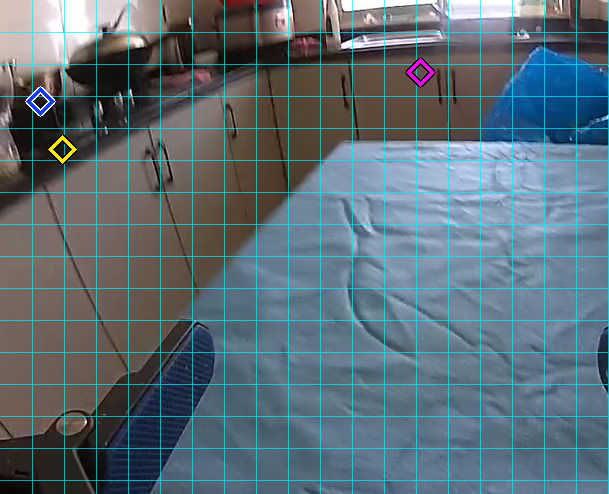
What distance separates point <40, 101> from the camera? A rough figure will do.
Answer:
102 cm
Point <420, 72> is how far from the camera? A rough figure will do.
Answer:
156 cm
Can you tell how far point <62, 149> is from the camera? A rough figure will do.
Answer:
100 cm
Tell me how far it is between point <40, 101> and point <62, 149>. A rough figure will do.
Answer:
18 cm
